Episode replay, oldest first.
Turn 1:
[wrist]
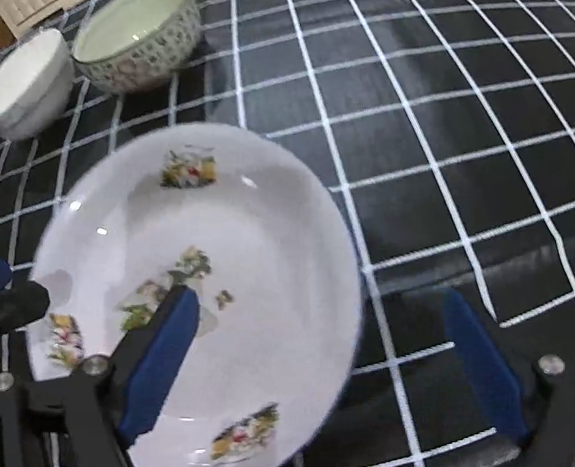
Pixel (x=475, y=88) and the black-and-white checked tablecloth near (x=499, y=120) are 3 centimetres apart.
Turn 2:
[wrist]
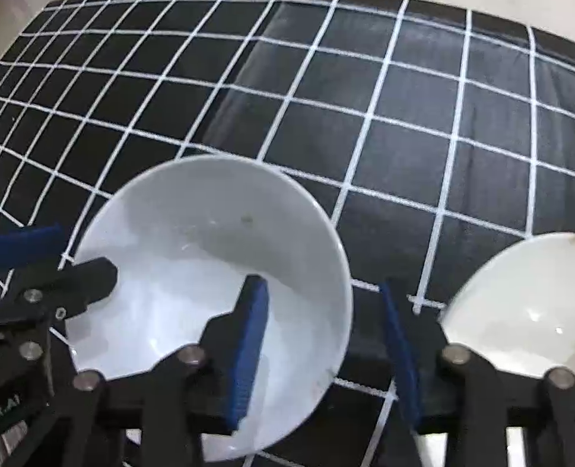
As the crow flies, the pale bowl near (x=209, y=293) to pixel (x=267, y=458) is 9 centimetres.
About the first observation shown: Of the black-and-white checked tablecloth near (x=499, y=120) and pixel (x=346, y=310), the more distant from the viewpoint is the black-and-white checked tablecloth near (x=499, y=120).
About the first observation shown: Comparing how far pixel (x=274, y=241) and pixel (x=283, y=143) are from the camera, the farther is pixel (x=283, y=143).
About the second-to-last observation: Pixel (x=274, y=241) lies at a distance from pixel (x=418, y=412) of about 11 centimetres.
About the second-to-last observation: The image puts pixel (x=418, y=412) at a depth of 14 centimetres.
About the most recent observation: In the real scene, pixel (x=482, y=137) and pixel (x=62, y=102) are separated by 32 centimetres, point to point.
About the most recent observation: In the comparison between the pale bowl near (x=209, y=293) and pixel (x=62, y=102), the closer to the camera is the pale bowl near (x=209, y=293).
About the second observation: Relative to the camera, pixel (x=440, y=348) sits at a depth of 8 centimetres.
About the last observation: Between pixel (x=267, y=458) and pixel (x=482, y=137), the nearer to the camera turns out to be pixel (x=267, y=458).
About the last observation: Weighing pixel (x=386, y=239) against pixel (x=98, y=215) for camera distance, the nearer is pixel (x=98, y=215).
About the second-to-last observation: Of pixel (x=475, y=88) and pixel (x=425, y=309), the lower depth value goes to pixel (x=425, y=309).
